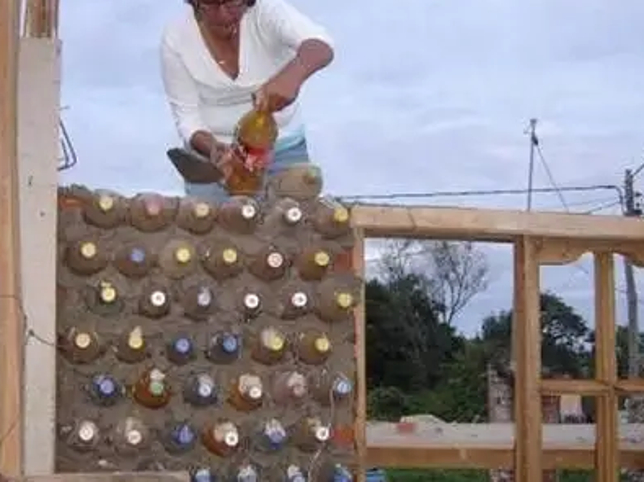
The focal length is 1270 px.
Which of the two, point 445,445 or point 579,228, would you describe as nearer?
point 579,228

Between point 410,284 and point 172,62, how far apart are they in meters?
26.8

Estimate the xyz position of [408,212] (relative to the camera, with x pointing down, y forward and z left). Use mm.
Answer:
(-109, 4859, -331)

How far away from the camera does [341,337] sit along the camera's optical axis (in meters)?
4.74

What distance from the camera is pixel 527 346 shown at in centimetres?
508

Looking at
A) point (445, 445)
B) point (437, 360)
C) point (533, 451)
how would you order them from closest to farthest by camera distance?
point (533, 451)
point (445, 445)
point (437, 360)

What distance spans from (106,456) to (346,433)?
89cm

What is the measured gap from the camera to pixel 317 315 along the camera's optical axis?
4702mm

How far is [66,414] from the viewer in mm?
4433

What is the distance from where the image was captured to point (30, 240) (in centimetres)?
435

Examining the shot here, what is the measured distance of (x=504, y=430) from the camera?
23.2 ft

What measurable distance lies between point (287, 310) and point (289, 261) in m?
0.18

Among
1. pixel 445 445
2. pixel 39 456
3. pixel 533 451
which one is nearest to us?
pixel 39 456

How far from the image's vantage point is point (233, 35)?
500 cm

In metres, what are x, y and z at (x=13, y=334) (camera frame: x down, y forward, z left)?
(0.23, 3.12, 0.76)

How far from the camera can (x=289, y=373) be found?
15.2 feet

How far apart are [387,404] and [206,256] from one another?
2088 cm

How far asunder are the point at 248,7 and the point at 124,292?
1260 millimetres

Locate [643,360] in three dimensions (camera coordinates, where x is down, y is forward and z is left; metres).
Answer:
(2.13, 22.58, -5.70)

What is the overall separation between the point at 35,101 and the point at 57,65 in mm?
149

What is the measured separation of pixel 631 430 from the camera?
6.43 m

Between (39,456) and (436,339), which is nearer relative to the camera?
(39,456)

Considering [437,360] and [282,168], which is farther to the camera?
[437,360]
